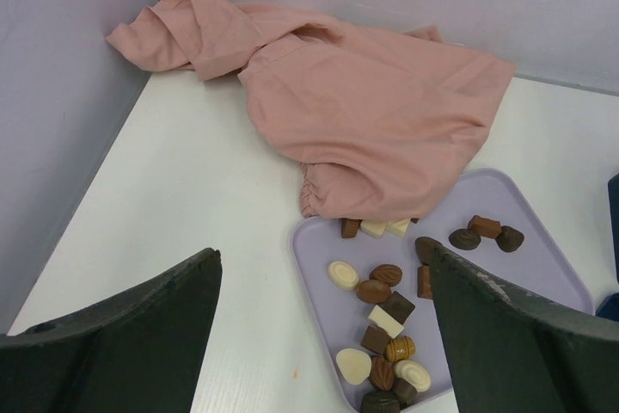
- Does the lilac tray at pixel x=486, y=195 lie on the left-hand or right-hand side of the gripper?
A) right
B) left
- A
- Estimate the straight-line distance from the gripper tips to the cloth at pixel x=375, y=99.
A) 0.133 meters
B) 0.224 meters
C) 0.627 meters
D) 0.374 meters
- D
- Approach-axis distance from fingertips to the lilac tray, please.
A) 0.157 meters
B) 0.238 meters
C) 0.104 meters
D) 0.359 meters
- B
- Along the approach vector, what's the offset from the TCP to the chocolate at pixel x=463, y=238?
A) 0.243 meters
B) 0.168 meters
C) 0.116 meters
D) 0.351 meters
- B
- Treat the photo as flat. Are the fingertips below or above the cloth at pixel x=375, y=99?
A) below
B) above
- A
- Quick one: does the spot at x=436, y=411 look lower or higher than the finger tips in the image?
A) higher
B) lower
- B
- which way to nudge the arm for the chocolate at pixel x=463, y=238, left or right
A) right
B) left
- A
